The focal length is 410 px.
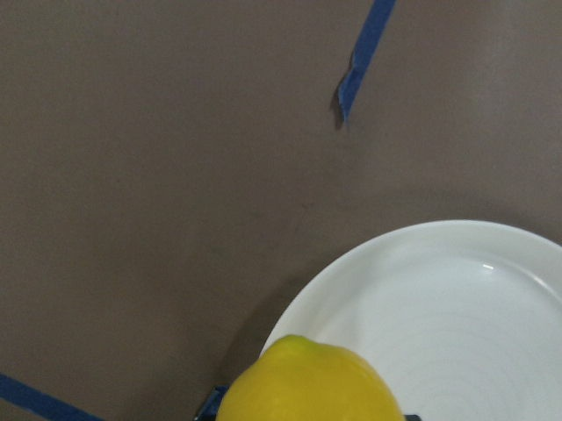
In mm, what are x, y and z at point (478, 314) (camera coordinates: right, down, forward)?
(91, 47, 187)

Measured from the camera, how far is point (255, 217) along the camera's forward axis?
19.2 cm

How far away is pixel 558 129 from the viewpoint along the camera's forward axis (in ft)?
0.652

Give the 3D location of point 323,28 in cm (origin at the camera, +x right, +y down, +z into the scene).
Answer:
(2.1, -8.9, 19.8)

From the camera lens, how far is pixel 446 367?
185 millimetres

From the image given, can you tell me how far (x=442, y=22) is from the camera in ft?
0.656

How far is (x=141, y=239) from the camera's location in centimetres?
18.9

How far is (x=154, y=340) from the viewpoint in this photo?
18.7cm

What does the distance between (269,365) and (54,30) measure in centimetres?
18.4

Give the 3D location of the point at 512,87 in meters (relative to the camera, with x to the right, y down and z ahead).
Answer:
(0.113, -0.061, 0.199)

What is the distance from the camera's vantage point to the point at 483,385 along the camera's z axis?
185 millimetres

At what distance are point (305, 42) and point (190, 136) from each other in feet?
0.235

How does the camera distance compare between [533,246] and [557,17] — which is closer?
[533,246]

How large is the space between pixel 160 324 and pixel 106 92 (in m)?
0.112

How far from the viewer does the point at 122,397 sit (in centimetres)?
18.5

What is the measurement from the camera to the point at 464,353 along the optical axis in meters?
0.186

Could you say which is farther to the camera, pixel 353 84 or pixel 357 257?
pixel 353 84

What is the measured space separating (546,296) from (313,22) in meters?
0.169

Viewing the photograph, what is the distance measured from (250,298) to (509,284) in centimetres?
12.0

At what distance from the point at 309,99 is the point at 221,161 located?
5.2cm
